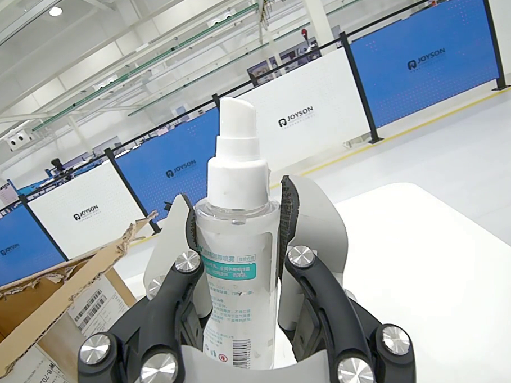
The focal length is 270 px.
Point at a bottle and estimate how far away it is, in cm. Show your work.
Position in the image: (236, 220)
Endpoints: (197, 232), (277, 234)
Apparent size = sqrt((277 - 197)**2 + (234 - 232)**2) = 80 px
True size ~ 3.2 cm
Depth = focal length * true size / apparent size = 270 * 3.2 / 80 = 10.8 cm
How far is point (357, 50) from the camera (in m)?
2.687
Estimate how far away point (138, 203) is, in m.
3.273
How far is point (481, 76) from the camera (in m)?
2.779
